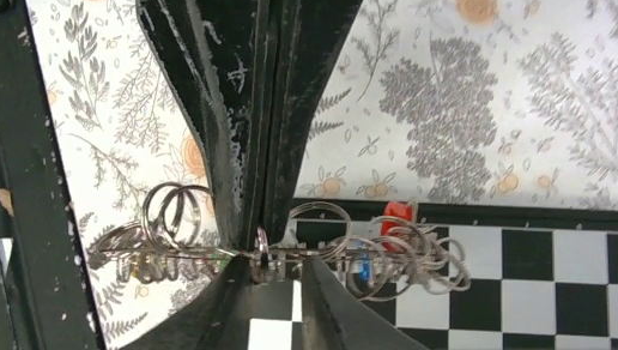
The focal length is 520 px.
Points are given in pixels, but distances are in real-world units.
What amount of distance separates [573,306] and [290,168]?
0.30 m

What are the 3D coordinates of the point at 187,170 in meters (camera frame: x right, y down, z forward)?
(-0.094, -0.003, 0.396)

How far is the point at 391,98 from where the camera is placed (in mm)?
406

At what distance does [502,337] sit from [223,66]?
1.026ft

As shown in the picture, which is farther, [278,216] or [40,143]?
[40,143]

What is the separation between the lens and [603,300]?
1.172ft

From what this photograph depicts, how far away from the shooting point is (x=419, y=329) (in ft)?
1.16

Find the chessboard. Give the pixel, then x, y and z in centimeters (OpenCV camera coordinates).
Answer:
(556, 293), at (16.8, 8.1, 35.8)

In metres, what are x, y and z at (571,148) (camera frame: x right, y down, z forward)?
(0.195, -0.020, 0.398)

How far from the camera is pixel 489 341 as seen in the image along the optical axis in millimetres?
352

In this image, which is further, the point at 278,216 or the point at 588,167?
the point at 588,167

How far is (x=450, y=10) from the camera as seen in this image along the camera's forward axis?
0.42m

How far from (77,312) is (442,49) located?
0.34 metres

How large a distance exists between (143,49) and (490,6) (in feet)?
0.91

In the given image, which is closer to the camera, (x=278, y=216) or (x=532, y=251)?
(x=278, y=216)

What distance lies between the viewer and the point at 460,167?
15.57 inches

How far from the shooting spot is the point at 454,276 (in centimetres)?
35.9

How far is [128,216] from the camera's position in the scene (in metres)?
0.39

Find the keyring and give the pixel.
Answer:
[177,254]
